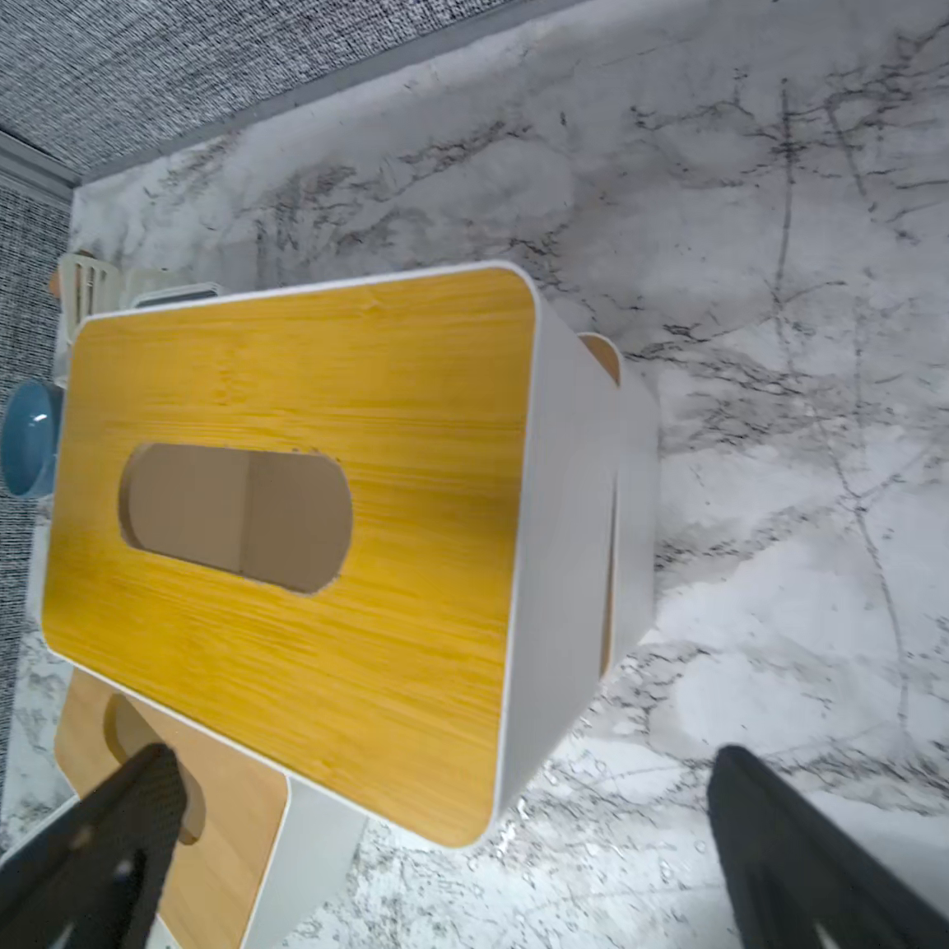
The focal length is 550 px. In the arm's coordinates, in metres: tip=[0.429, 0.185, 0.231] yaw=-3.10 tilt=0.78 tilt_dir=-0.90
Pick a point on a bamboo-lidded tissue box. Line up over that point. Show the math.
Bamboo-lidded tissue box: at (350, 523)
Spot straight below the gripper: (523, 736)
Offset right in the image: about -0.050 m
Offset up in the image: about 0.045 m
Image right, in the arm's axes = (cos(yaw), sin(yaw)) = (cos(-3.10), sin(-3.10)) = (-0.999, -0.042)
Image up, in the arm's axes = (-sin(yaw), cos(yaw)) = (0.042, -0.999)
Move = offset right * image right + offset up * image up = -0.050 * (-0.999, -0.042) + 0.045 * (0.042, -0.999) = (0.052, -0.043) m
Target = tip + move = (0.429, 0.185) + (0.052, -0.043) = (0.481, 0.142) m
Distance to move = sqrt(0.052^2 + (-0.043)^2) = 0.067 m
Lined up already (within 0.02 m)? 0.067 >= 0.02, so no
